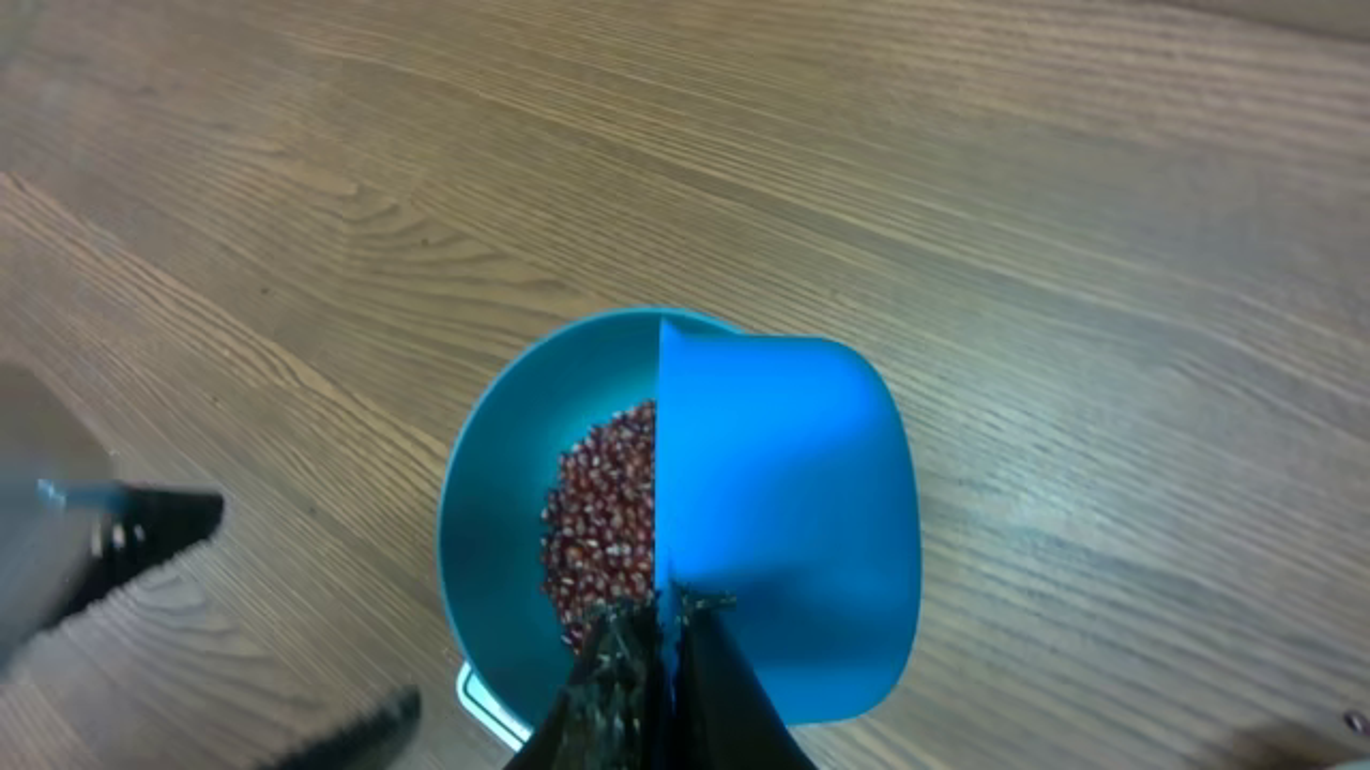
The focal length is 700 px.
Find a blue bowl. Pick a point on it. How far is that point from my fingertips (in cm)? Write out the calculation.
Where the fingertips would meet: pixel (677, 636), depth ~ 9.5 cm
Blue bowl: pixel (583, 375), depth ~ 31.0 cm
Ahead = object depth - fingertip depth = 31.0 - 9.5 = 21.5 cm
Right of the fingertips ~ -4.2 cm
Down from the fingertips ~ -3.8 cm
Total distance = sqrt(ahead**2 + right**2 + down**2) = sqrt(21.5**2 + (-4.2)**2 + (-3.8)**2) = 22.2 cm
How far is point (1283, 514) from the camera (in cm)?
28.1
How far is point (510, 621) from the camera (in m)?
0.293
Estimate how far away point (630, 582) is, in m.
0.295
